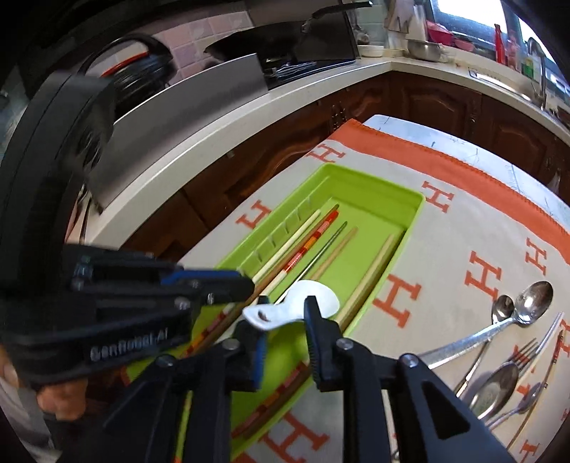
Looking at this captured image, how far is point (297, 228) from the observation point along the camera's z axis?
23.5 cm

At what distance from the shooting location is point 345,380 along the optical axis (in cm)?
6.5

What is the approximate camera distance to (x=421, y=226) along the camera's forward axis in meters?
0.207

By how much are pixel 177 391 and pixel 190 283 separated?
6.1cm

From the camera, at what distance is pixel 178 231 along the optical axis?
0.310 meters

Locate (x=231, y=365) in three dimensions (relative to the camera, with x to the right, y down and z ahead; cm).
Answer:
(-2.1, 4.6, 7.3)

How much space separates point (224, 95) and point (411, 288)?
1.247 ft

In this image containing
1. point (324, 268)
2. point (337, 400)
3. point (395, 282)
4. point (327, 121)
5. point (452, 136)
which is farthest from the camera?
point (327, 121)

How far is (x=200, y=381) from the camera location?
58 mm

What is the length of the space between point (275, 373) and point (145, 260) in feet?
0.427

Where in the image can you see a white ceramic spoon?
(317, 296)

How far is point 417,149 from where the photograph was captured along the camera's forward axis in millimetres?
290

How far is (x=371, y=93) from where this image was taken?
1.753 feet

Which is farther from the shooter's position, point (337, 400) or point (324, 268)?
point (324, 268)

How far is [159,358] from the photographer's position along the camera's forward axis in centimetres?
6.4

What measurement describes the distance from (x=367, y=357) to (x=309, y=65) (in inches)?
29.28

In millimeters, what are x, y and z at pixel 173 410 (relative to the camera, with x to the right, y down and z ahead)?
(-38, 56, 50)

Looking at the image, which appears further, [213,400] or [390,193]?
[390,193]
